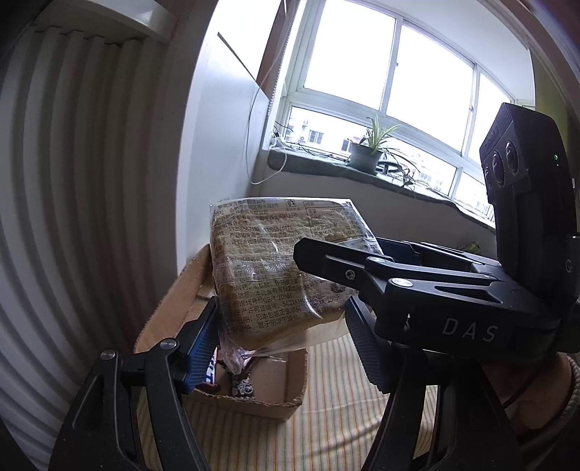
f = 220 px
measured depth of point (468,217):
86.4 cm
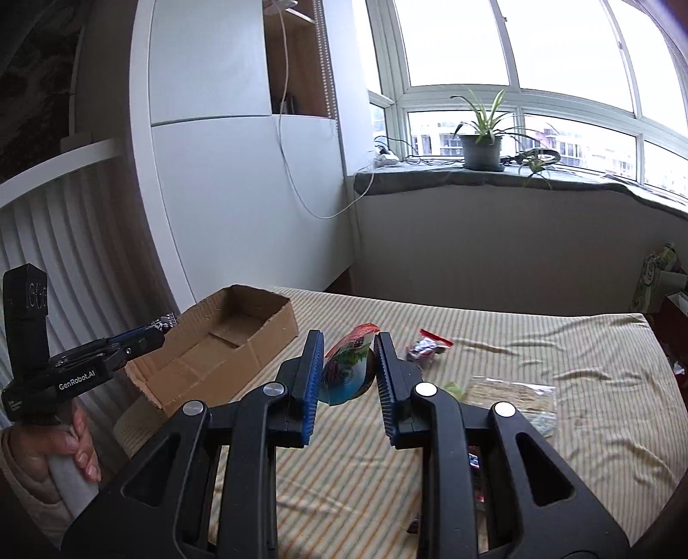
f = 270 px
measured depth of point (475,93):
105.7 cm
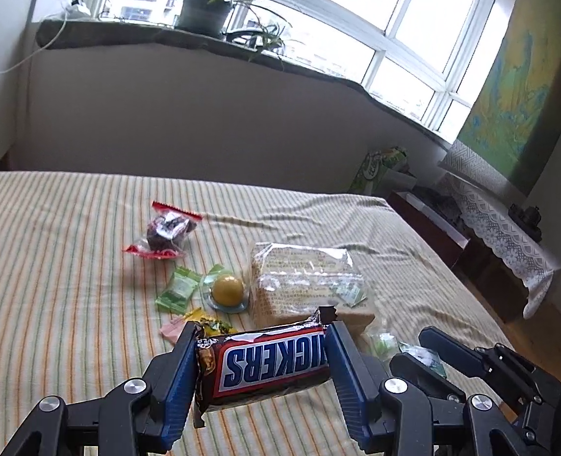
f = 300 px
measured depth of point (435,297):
36.5 cm
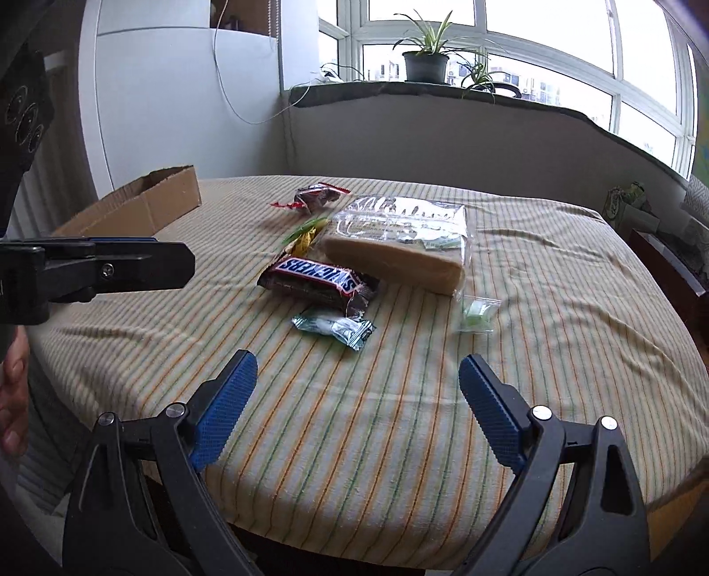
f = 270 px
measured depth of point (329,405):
12.0 cm
